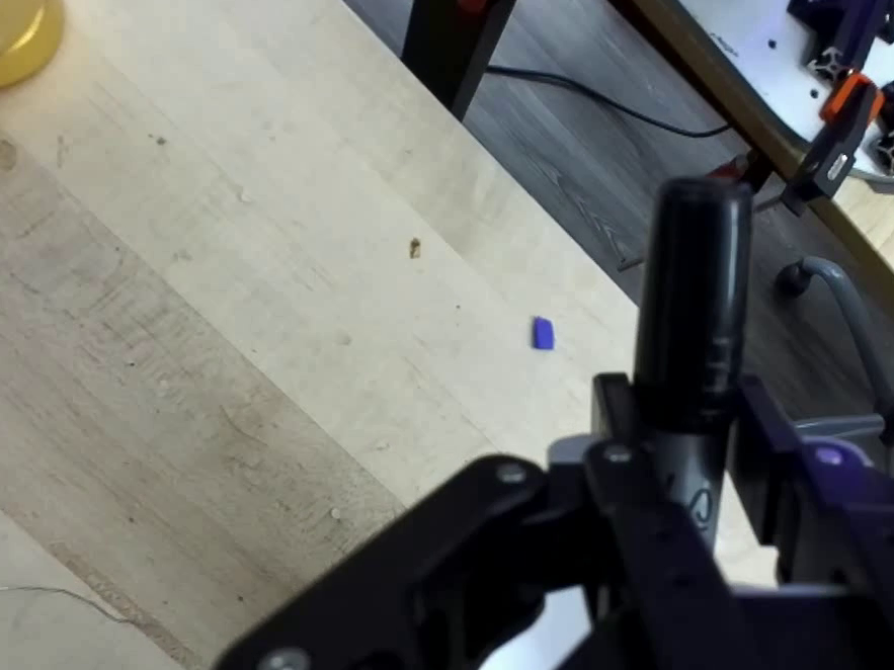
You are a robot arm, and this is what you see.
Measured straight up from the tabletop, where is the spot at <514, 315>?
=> 0.0 in
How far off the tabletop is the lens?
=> 12.1 in
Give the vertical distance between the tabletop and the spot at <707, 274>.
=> 7.1 in
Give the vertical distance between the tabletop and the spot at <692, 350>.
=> 6.9 in
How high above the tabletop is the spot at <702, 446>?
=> 6.6 in
